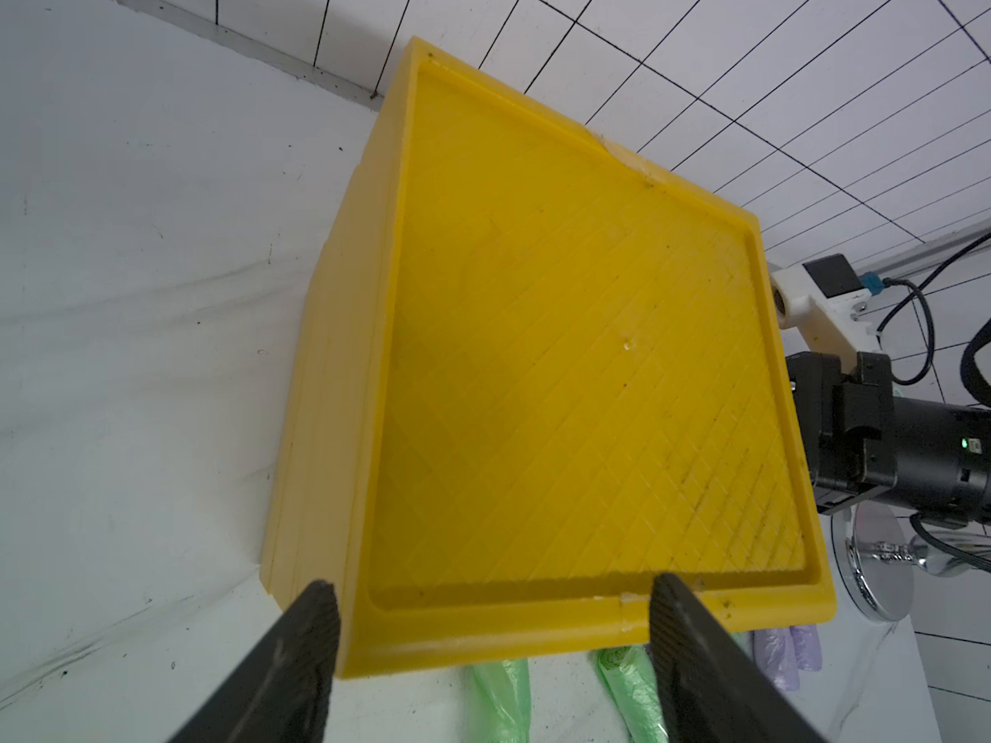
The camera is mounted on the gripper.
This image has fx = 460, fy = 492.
The green roll seen at x=499, y=681 - right of the hand or not?
yep
